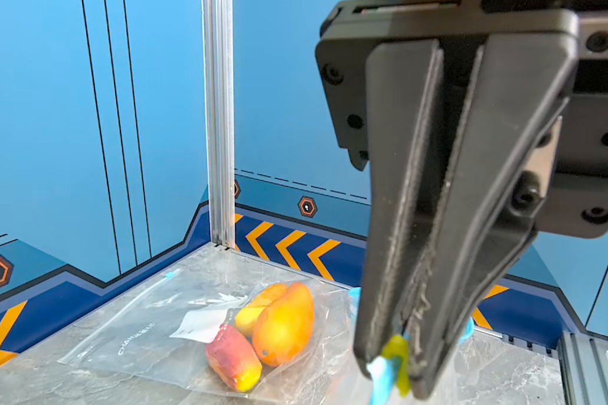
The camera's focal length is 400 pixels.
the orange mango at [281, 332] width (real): 8 cm
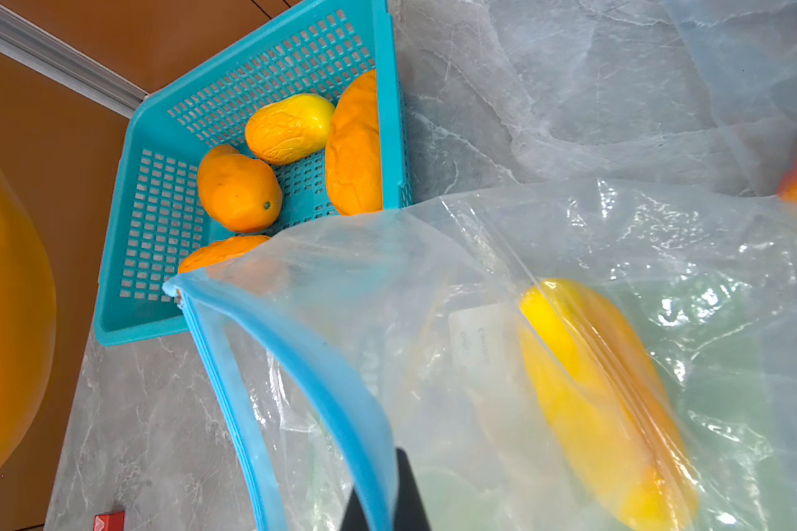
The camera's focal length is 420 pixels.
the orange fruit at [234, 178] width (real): 7 cm
